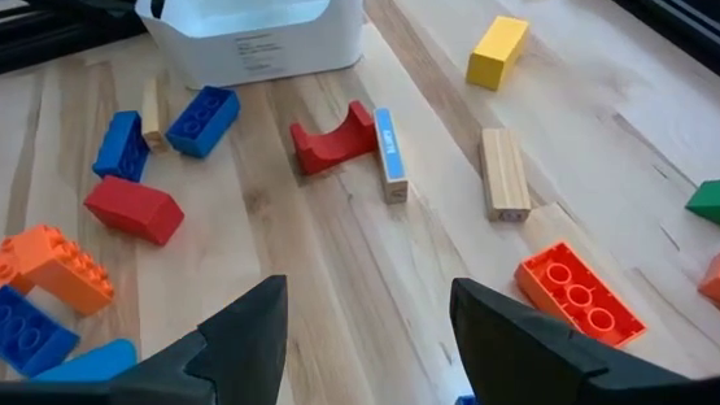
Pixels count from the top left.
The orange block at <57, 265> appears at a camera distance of 244 mm.
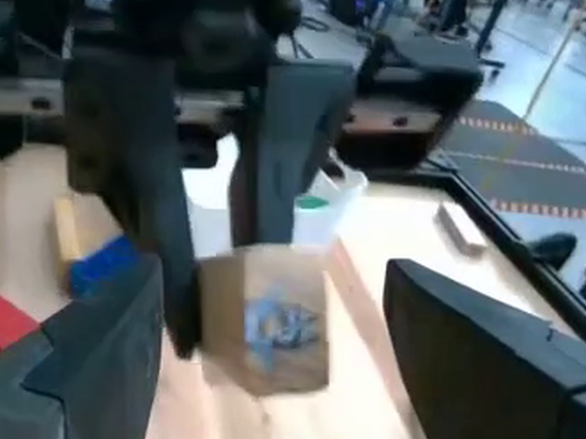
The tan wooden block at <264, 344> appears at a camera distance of 129 mm.
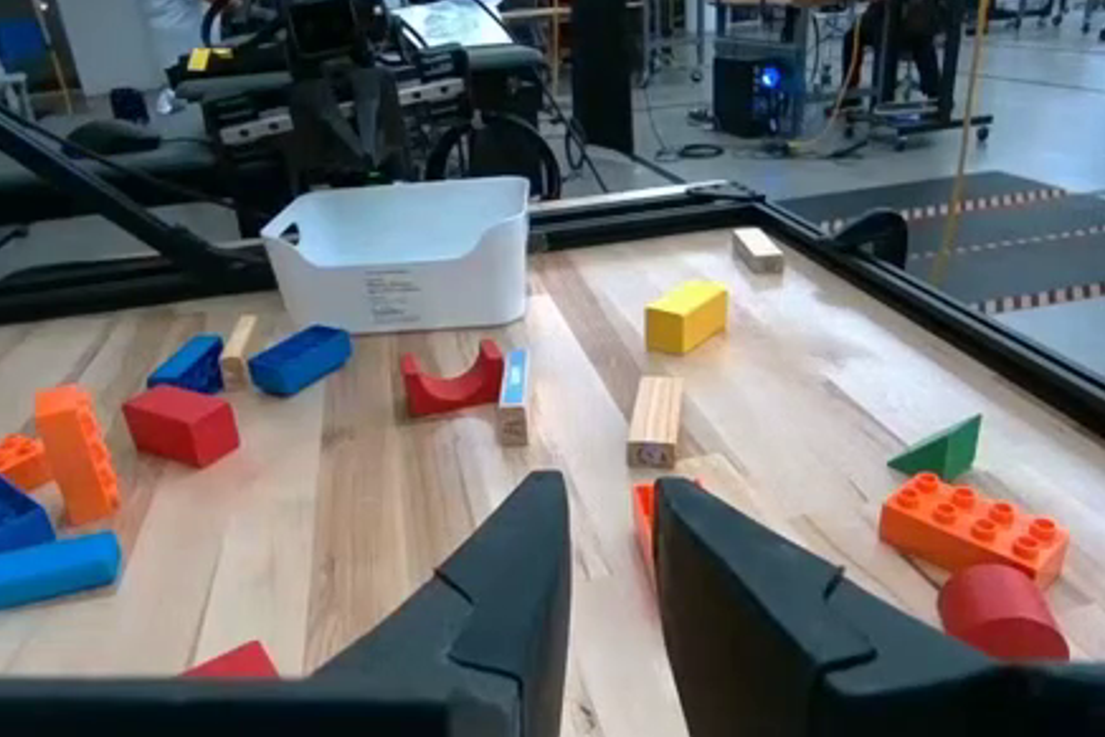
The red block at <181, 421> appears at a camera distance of 450 mm.
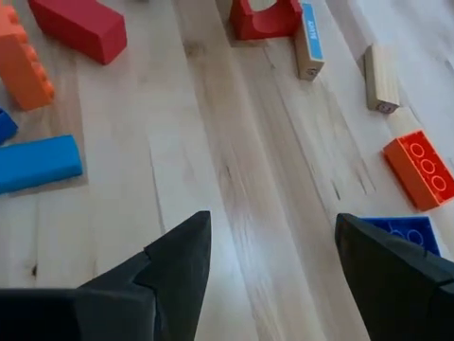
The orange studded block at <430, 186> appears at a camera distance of 250 mm.
